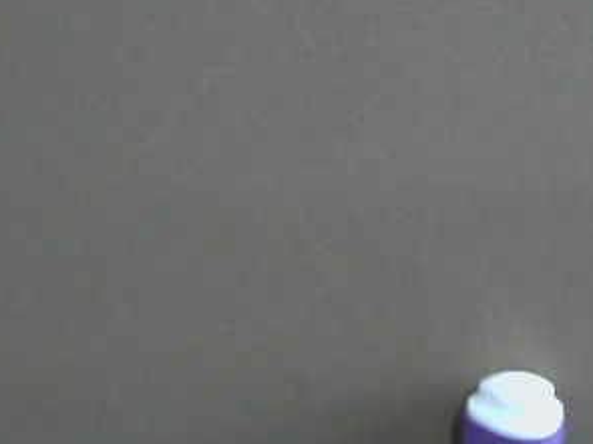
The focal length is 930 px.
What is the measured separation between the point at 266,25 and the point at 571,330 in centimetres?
7.1

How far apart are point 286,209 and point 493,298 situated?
0.037 m

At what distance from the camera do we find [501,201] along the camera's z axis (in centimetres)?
14.9

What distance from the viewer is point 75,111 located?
0.151m

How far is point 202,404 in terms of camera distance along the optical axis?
0.526 feet

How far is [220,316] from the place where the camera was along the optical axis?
15.7cm

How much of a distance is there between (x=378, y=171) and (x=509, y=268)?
2.7cm

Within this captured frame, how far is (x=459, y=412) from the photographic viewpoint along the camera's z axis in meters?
0.157

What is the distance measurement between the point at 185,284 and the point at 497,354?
53 mm

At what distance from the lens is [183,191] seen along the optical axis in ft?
0.501

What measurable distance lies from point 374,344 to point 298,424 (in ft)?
0.063

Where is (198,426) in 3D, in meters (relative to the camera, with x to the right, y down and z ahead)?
(-0.016, 0.034, 0.161)

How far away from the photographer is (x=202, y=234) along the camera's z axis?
0.505 feet

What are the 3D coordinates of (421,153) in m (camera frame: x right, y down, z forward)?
(0.020, -0.011, 0.148)

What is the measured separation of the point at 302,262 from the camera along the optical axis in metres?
0.154

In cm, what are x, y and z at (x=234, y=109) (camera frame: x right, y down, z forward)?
(-1.0, -1.8, 14.9)

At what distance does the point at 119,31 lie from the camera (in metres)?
0.148
